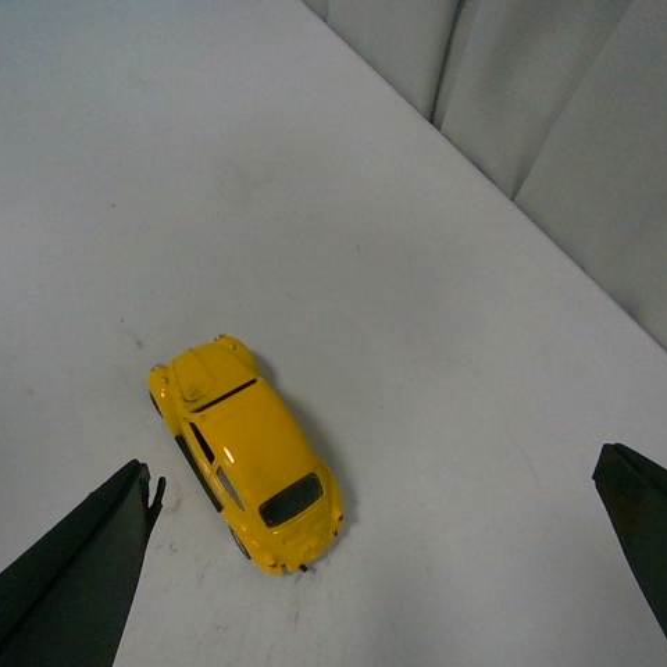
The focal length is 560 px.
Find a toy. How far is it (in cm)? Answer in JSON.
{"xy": [257, 468], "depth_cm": 20.7}
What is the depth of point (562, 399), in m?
0.29
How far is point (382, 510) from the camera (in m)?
0.24
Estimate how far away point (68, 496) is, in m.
0.23
